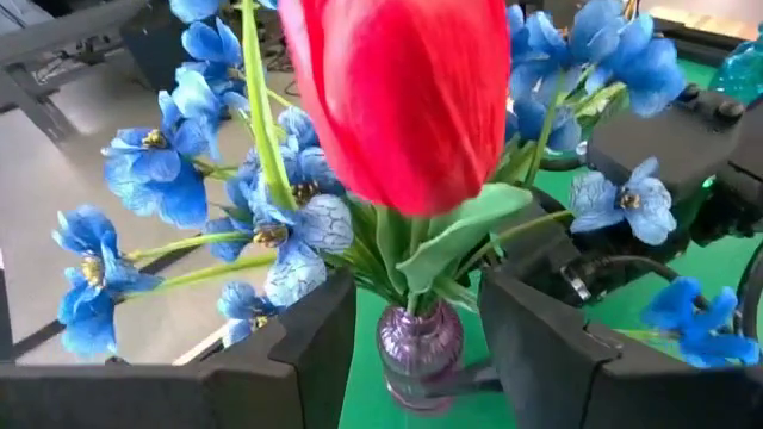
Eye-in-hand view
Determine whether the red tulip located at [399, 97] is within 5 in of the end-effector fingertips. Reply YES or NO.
YES
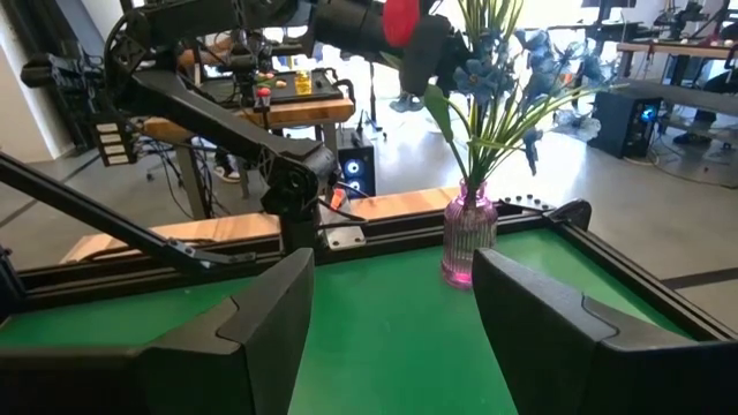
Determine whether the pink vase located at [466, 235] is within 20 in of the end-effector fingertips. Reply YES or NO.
YES
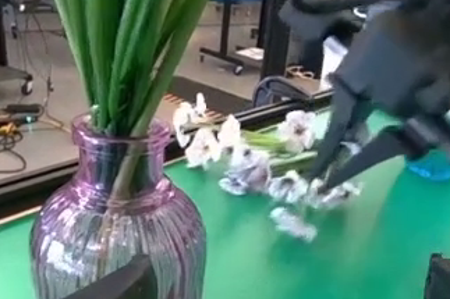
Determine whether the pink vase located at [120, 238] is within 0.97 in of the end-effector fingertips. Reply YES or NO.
NO
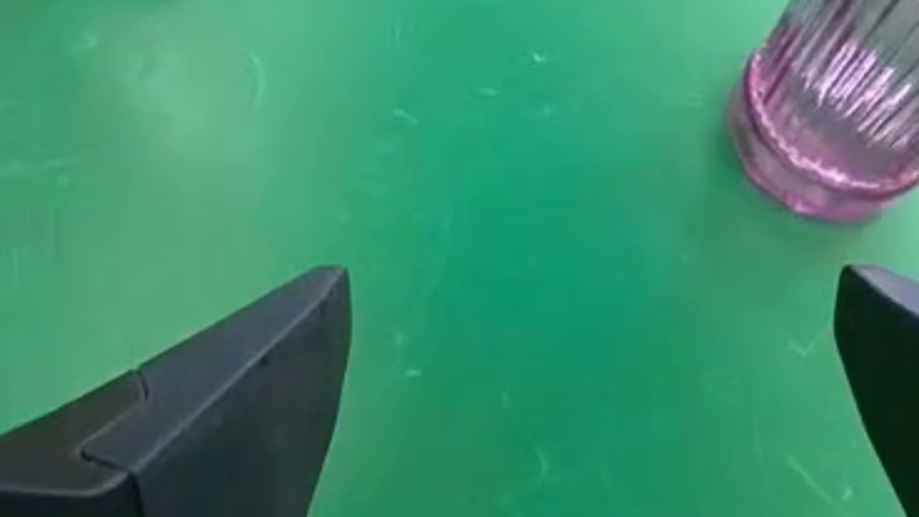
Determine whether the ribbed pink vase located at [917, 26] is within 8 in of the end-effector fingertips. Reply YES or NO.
YES
